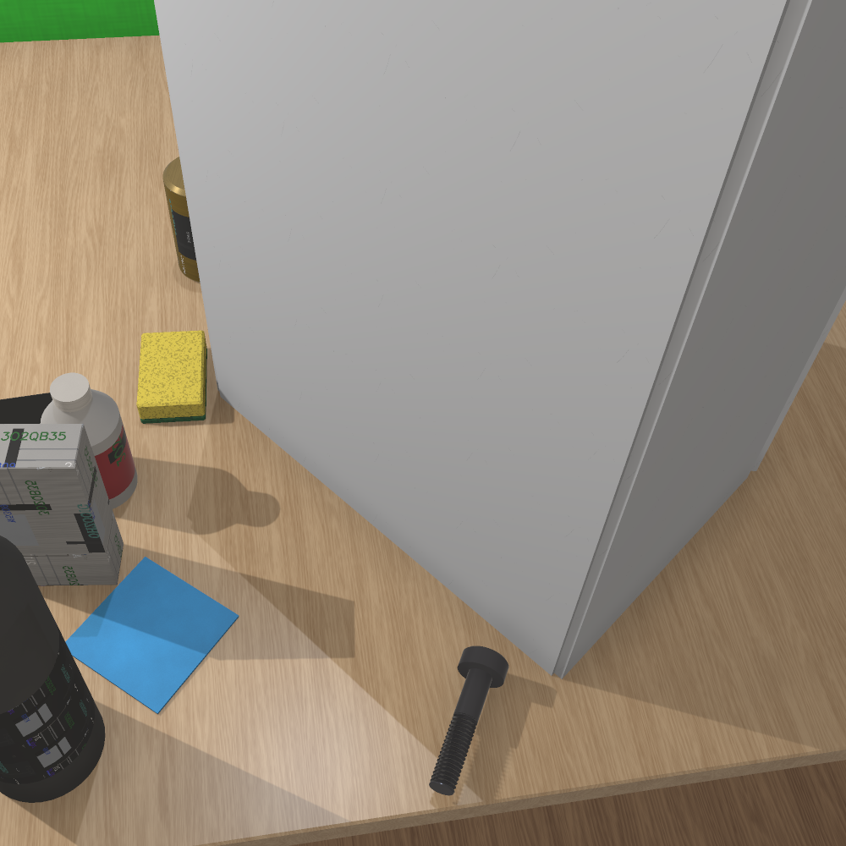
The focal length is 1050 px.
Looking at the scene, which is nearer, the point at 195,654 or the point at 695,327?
the point at 695,327

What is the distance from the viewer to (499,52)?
0.49 metres

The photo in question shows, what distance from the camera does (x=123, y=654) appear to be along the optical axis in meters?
0.83

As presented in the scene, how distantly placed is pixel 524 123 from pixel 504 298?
11.7 cm

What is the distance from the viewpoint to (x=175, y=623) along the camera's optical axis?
849mm

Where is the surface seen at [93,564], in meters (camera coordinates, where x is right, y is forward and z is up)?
(-0.265, 0.842, -0.114)

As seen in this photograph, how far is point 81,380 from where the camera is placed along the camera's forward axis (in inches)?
32.75

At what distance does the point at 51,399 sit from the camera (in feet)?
3.20

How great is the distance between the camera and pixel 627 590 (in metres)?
0.83

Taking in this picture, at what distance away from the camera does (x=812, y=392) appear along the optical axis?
1.04 m

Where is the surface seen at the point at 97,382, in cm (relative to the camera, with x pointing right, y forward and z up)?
(-31.1, 100.1, 3.8)

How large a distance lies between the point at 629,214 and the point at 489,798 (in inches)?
18.66

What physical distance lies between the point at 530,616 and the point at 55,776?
0.36 m

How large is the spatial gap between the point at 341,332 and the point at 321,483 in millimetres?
223

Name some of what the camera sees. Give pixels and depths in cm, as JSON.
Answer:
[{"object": "tile", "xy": [151, 634], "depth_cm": 84.2}, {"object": "sponge", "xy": [173, 377], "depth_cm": 97.4}]

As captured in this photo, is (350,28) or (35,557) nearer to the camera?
(350,28)

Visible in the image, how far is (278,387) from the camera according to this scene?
0.89m

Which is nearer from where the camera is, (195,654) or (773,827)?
(195,654)
